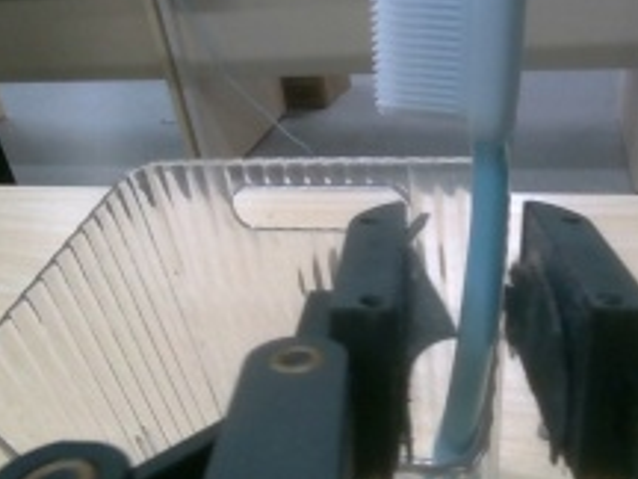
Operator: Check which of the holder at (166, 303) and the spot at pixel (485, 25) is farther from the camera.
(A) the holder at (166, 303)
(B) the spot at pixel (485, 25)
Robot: A
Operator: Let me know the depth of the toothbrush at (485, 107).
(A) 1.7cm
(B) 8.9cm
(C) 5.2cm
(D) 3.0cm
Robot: B
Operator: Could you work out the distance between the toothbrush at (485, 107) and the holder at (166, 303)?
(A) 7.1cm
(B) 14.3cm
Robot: B
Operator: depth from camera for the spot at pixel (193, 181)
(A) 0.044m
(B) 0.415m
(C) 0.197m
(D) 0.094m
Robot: C
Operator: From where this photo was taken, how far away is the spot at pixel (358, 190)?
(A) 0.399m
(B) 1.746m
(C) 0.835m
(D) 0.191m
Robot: D
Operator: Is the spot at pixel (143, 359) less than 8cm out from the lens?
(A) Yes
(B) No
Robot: B
